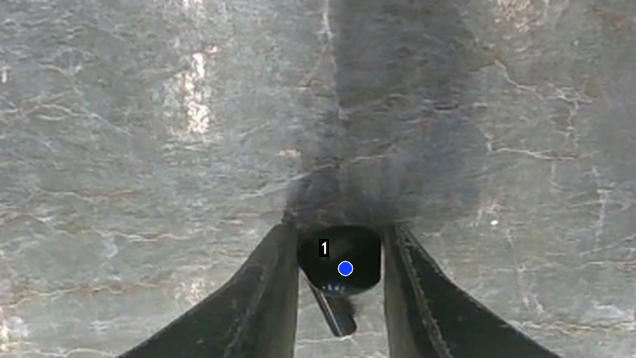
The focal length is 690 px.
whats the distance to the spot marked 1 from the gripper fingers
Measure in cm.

0.6

